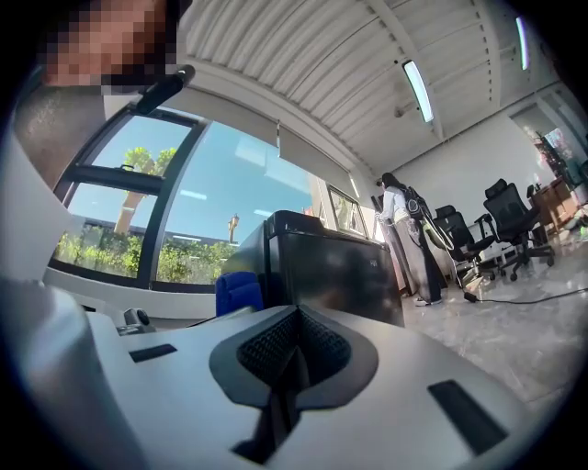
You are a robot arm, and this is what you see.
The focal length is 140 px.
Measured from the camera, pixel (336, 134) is 2.24 m away.
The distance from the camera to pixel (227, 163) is 1.09 m.
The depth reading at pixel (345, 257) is 0.21 m.
